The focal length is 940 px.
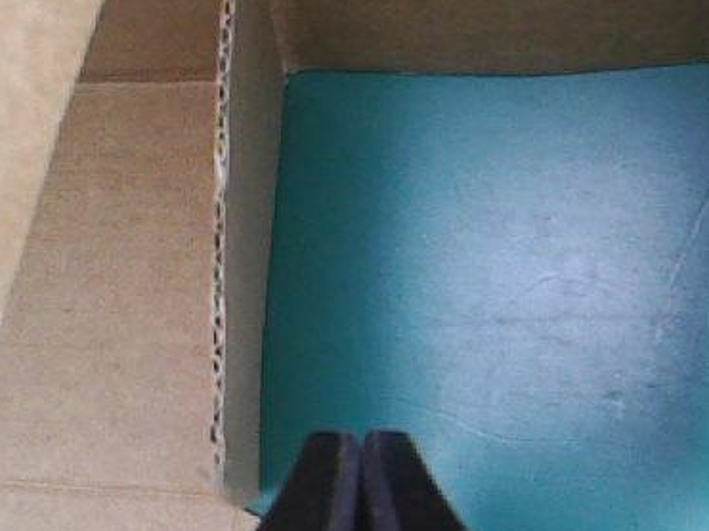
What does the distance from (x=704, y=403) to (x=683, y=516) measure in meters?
0.023

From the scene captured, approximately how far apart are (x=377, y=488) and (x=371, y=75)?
138mm

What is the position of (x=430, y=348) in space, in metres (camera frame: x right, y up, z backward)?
(0.017, -0.018, -0.206)

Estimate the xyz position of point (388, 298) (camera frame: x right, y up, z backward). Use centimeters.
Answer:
(0.8, -0.7, -21.0)

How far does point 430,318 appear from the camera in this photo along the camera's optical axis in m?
0.207

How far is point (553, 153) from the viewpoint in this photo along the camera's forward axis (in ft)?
0.682

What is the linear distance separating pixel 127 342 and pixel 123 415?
17mm

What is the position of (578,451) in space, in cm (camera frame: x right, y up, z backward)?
(4.6, -3.8, -19.5)

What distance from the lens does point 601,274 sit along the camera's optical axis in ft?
0.658

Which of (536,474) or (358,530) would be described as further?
(536,474)

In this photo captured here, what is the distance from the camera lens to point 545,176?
0.680 feet

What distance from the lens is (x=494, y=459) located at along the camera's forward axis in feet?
0.652

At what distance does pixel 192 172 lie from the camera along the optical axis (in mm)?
227

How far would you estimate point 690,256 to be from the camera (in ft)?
0.646

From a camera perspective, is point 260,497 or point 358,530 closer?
point 358,530

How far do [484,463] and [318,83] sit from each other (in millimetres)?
96

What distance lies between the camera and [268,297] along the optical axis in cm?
21.7

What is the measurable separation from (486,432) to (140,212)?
9.7 centimetres

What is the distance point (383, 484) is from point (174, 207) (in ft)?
0.450

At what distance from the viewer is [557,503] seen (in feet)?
0.637
